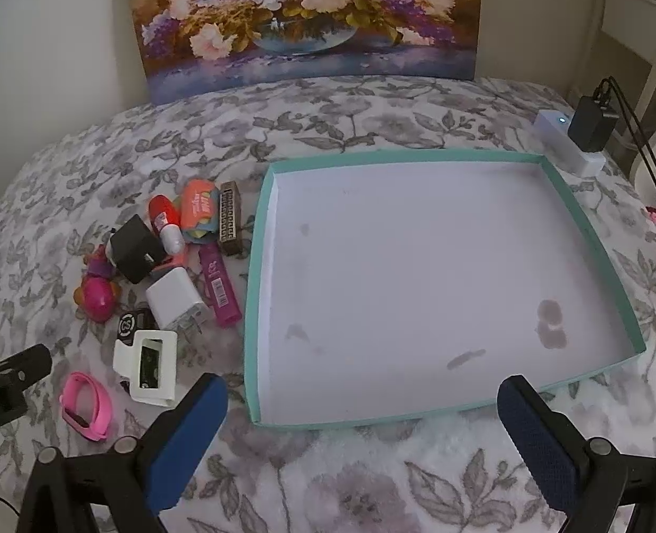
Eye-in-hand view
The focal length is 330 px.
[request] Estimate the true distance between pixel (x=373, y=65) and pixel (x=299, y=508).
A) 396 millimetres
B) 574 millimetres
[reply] B) 574 millimetres
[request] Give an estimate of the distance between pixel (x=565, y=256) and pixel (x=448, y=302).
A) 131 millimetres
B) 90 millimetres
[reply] A) 131 millimetres
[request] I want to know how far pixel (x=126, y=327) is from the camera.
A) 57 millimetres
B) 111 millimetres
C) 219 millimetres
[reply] C) 219 millimetres
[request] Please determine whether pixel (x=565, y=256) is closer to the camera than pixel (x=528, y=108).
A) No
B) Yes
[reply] B) Yes
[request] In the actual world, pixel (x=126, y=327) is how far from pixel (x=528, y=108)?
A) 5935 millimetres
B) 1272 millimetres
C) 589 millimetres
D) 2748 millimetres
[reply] C) 589 millimetres
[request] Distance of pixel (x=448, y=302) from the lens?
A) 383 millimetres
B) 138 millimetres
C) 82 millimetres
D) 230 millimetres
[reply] D) 230 millimetres
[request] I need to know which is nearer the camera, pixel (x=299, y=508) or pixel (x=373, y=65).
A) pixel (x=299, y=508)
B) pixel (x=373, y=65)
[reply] A) pixel (x=299, y=508)
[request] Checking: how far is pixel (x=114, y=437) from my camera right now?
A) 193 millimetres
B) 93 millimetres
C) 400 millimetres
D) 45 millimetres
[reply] A) 193 millimetres
